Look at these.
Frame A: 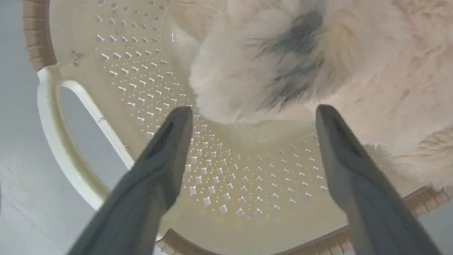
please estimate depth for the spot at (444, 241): 32.1 cm.
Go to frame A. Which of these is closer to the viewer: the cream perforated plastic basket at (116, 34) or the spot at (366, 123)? The spot at (366, 123).
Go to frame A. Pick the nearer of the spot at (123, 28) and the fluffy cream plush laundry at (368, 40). The fluffy cream plush laundry at (368, 40).
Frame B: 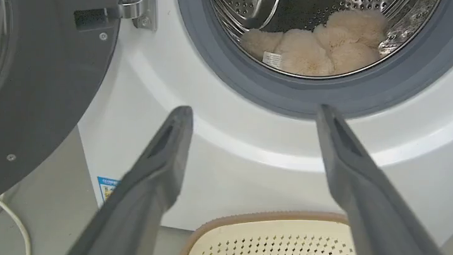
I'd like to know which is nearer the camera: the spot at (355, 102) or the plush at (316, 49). The spot at (355, 102).
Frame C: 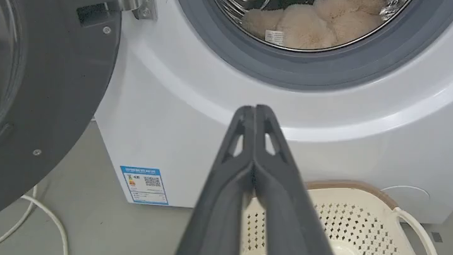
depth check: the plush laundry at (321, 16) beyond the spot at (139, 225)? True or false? False.
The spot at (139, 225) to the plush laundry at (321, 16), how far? 52.2 cm.
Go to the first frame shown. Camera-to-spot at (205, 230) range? 20.8 cm.
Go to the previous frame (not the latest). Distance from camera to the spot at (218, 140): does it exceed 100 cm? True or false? False.
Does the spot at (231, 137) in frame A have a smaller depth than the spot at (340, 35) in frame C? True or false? True.
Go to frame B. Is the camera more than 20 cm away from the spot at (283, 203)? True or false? True.
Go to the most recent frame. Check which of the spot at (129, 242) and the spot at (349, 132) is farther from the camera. The spot at (129, 242).
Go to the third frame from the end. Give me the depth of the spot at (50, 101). 17.1 cm.
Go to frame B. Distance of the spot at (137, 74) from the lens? 38.8 cm.
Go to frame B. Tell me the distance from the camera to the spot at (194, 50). 37.5 cm.
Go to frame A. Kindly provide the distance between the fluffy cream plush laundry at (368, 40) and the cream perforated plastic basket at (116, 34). 18.8 cm.
